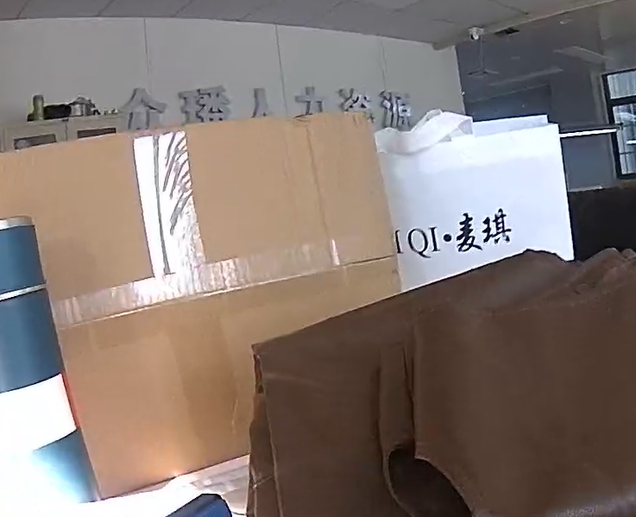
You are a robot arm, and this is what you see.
the white shopping bag @ (475, 203) to the spot at (145, 227) straight line - 34.1 cm
the folded brown leather-look garment @ (519, 427) observed depth - 22.6 cm
